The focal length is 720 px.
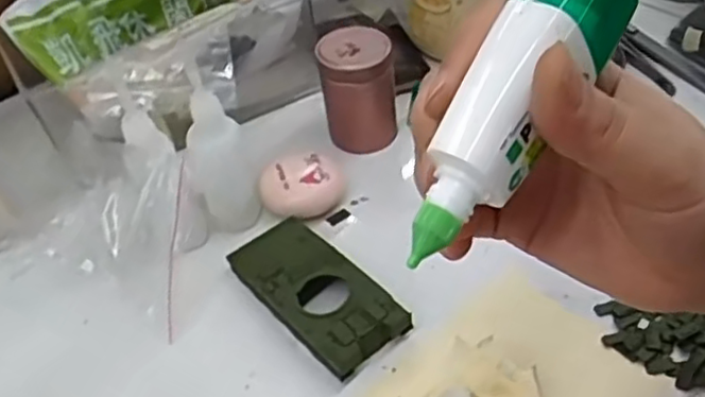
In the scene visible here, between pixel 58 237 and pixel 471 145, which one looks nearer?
pixel 471 145

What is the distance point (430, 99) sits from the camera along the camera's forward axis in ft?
0.642

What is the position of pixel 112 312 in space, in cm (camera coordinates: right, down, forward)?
(-12.6, 6.2, 39.7)

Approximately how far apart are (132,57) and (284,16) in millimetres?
99

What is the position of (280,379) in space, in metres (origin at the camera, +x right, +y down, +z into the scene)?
(-0.035, 0.090, 0.355)

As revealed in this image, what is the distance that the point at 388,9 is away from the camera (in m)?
0.583

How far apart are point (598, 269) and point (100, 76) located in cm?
30.1

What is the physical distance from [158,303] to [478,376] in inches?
6.73

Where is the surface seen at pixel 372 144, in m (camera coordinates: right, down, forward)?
(0.014, -0.034, 0.471)

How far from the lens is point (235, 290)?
39.8cm

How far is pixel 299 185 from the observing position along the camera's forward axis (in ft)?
1.388

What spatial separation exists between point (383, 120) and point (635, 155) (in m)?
0.286

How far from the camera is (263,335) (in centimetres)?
37.4

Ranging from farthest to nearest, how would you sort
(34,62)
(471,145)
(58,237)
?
(34,62), (58,237), (471,145)

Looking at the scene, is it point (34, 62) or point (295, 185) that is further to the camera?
point (34, 62)

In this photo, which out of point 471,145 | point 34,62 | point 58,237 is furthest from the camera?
point 34,62

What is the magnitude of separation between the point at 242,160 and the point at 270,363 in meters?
0.120

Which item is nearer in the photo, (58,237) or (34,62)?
(58,237)

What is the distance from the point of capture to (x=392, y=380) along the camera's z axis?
0.346 m

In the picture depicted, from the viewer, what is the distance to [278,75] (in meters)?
0.508

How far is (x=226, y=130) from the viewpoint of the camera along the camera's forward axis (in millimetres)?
406

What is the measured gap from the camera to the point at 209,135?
1.315 ft

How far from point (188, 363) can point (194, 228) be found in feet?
0.292
